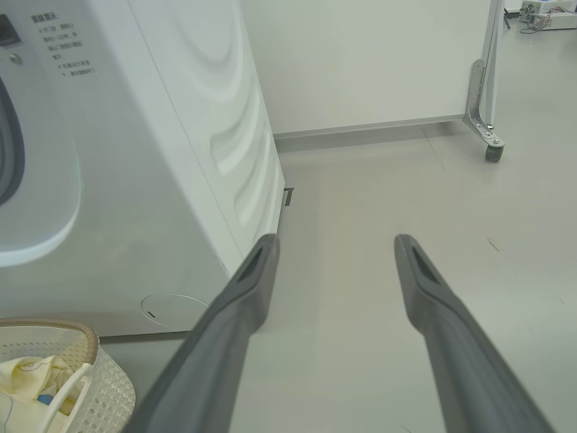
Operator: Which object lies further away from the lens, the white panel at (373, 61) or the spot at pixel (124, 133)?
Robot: white panel at (373, 61)
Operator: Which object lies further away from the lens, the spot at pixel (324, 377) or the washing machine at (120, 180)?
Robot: spot at pixel (324, 377)
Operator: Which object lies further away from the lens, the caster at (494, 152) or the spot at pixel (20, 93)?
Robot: caster at (494, 152)
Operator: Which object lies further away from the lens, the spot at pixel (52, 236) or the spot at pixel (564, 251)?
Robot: spot at pixel (564, 251)
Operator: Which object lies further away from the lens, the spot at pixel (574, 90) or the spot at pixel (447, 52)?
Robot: spot at pixel (574, 90)
